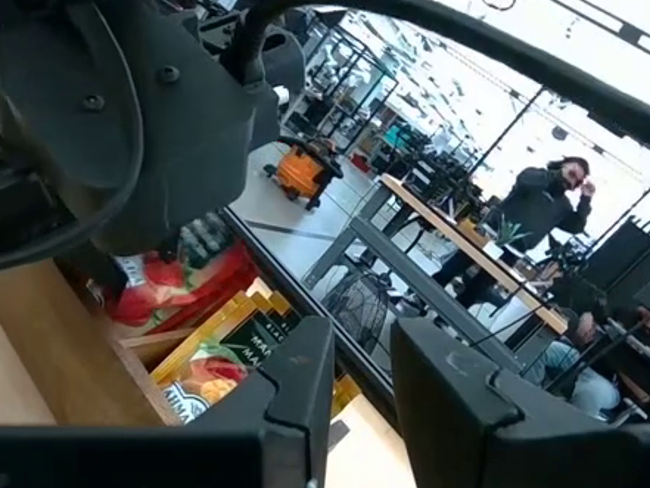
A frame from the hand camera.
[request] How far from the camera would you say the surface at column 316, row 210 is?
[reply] 4.21 meters
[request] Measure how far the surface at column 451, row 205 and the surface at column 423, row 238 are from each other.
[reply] 0.31 meters
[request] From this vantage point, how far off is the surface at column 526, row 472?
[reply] 0.05 meters
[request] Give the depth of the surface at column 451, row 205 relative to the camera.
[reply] 3.16 meters
